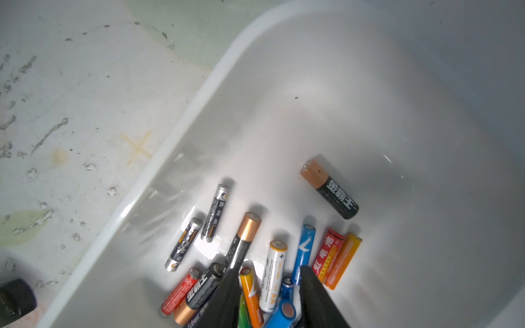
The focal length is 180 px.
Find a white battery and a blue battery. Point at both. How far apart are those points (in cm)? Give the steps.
White battery: at (276, 257), depth ≈ 14.3 cm
Blue battery: at (309, 230), depth ≈ 14.3 cm
Offset across the image ≈ 3.2 cm
Depth offset = 14.3 − 14.3 = 0.0 cm
Straight-line distance = √(offset across the image² + depth offset²) = √(3.2² + 0.0²) = 3.2 cm
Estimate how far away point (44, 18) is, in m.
0.14
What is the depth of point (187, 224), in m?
0.15
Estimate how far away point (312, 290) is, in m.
0.07
